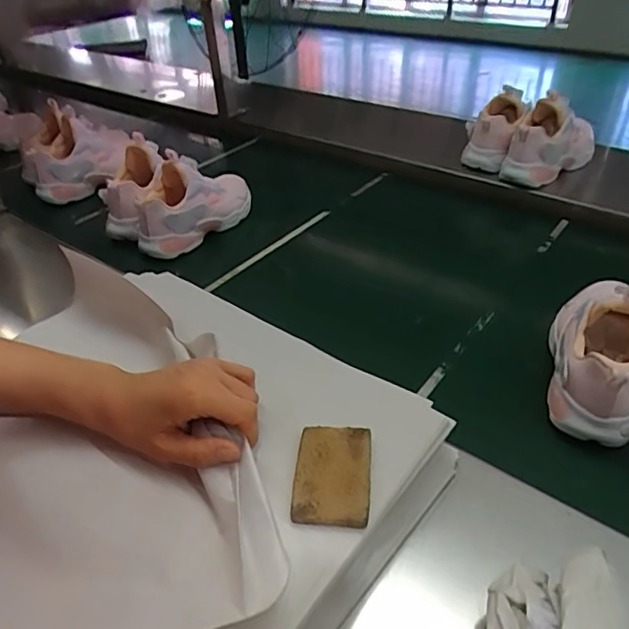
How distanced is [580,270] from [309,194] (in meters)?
0.559

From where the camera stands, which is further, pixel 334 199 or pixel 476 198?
pixel 334 199

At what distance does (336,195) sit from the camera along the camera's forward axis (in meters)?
1.103

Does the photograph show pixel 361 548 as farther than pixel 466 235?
No

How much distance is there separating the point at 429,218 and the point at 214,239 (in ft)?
1.394

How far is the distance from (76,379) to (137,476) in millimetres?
86

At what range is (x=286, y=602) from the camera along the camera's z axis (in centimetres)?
29.3

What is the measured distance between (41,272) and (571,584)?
0.751 m

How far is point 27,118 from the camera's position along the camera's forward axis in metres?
1.086

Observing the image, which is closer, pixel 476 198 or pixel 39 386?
pixel 39 386

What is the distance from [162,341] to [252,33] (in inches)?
69.23

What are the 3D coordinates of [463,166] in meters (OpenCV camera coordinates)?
(0.260, -0.257, 0.921)

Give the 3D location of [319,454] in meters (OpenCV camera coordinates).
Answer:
(0.003, 0.099, 0.373)

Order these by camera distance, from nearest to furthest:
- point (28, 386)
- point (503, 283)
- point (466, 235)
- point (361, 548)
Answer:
1. point (361, 548)
2. point (28, 386)
3. point (466, 235)
4. point (503, 283)

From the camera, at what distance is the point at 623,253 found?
2.614 ft

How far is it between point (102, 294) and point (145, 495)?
8.22 inches

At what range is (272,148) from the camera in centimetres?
113.5

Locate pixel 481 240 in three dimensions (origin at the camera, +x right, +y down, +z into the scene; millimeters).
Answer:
(299, -132, 950)

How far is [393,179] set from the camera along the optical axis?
0.932 meters

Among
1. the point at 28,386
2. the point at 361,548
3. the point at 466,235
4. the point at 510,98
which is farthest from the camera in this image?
the point at 466,235

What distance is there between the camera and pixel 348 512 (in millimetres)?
337

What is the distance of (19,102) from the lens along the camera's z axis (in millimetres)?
1589

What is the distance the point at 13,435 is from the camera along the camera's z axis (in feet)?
1.380
